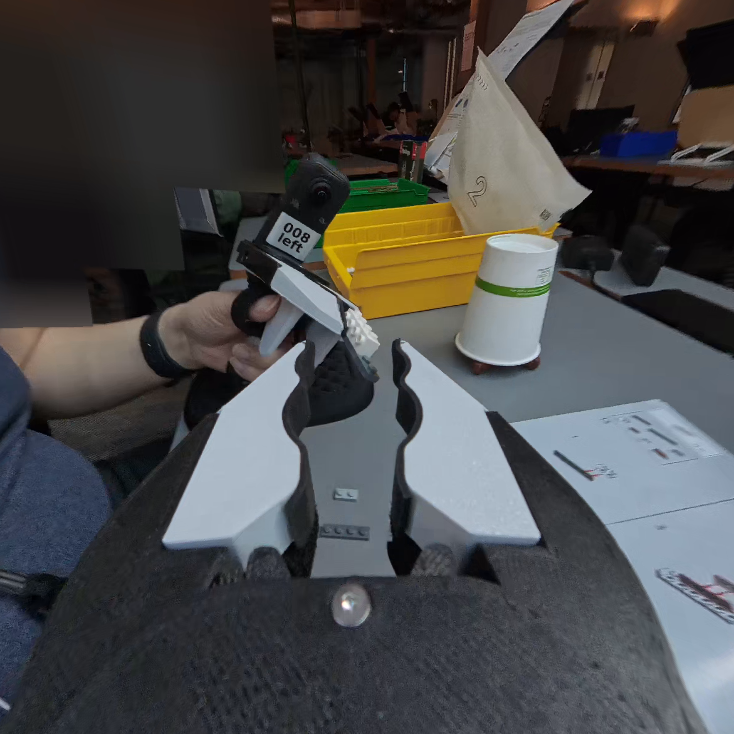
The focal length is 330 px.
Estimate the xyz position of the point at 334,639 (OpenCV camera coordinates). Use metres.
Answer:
(-0.005, 0.038, 0.046)

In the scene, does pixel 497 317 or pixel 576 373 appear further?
pixel 576 373

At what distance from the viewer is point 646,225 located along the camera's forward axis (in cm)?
285.8

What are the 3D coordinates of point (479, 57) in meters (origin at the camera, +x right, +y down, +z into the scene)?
(0.150, -0.416, 0.462)

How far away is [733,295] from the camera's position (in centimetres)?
50.1

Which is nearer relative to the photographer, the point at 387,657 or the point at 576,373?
the point at 387,657

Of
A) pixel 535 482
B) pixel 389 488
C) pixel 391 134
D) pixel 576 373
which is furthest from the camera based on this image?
pixel 391 134

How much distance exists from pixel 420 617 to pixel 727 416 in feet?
1.328

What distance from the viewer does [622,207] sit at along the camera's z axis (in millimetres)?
2077

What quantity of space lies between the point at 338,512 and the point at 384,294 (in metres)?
0.297

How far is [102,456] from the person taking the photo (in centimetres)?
117.1

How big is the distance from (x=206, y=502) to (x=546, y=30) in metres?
1.193

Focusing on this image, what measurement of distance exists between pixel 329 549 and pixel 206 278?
0.950 m

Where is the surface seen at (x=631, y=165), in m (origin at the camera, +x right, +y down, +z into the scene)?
(1.250, -0.957, 1.646)

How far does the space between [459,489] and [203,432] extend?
2.54 inches

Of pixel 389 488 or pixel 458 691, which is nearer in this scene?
pixel 458 691

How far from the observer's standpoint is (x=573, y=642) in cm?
4.7

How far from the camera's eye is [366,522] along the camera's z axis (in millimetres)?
231

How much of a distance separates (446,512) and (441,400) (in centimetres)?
3.7

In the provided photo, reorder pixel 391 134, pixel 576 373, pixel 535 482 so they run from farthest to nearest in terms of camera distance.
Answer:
pixel 391 134 → pixel 576 373 → pixel 535 482

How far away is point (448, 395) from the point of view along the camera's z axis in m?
0.101

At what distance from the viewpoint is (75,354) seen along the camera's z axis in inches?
12.13

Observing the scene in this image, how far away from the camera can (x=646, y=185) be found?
1776mm
